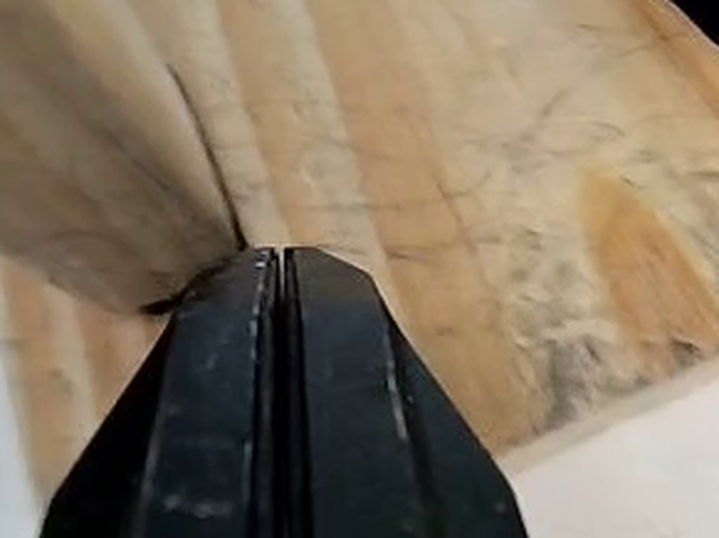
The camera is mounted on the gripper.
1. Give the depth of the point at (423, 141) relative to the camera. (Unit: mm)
117
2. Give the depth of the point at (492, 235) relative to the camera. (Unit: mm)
110
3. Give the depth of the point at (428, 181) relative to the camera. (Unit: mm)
114
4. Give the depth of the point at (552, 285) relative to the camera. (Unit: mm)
108
